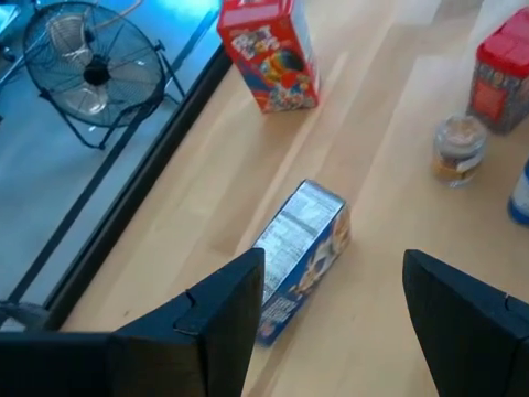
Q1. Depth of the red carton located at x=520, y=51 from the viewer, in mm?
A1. 273 millimetres

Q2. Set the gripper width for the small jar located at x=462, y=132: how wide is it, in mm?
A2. 38 millimetres

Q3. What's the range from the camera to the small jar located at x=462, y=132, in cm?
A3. 28.4 centimetres

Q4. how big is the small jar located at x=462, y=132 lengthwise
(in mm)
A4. 64 millimetres

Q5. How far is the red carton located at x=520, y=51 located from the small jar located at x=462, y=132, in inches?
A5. 2.9 inches

